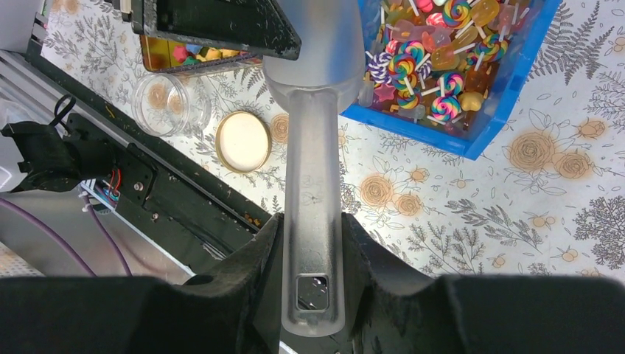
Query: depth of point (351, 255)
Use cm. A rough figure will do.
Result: 10 centimeters
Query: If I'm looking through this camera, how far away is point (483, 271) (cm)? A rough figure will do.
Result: 37 centimeters
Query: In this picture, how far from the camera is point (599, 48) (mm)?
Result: 309 millimeters
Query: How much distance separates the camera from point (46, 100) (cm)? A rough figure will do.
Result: 56 centimeters
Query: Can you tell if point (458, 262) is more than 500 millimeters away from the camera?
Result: no
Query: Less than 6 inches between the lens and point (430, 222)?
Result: no
